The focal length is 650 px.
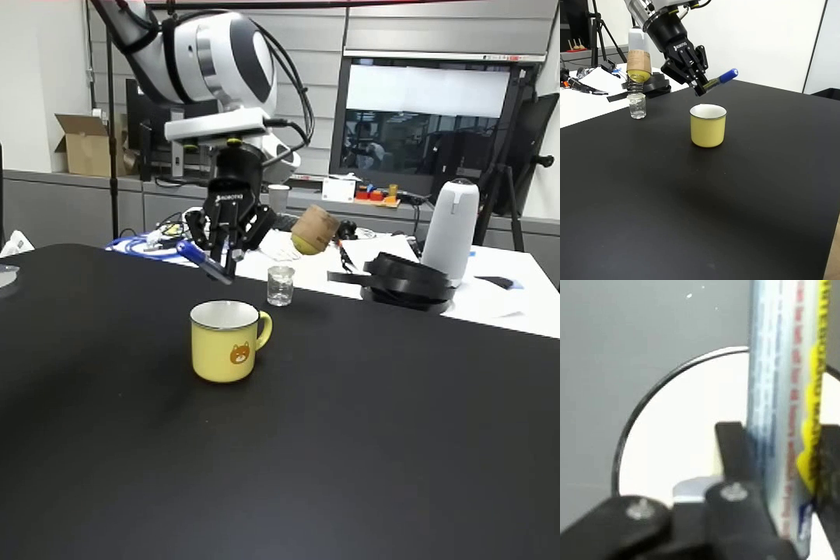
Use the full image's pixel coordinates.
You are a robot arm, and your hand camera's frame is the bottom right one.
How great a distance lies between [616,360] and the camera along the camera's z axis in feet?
1.084

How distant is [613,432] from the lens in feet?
1.055

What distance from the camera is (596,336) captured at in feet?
1.099

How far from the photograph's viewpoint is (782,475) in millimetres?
157

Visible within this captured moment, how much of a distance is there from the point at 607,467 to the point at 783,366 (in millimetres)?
183

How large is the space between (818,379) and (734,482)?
0.037 m

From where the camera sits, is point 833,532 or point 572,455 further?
point 572,455

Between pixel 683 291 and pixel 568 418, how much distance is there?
0.088 metres

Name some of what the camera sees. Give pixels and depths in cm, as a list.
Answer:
- marker (792,308): 14.6 cm

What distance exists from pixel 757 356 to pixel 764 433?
0.018 m

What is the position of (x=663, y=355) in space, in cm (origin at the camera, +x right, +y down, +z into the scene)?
(-1.8, -3.3, 32.8)

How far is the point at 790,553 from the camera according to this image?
103 mm

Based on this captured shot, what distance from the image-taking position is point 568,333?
0.338 meters

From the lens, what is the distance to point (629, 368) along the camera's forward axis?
0.329 meters

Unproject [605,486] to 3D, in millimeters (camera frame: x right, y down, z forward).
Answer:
(-46, 32, 315)

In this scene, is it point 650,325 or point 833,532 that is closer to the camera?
point 833,532

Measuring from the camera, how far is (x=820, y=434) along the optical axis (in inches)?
6.38
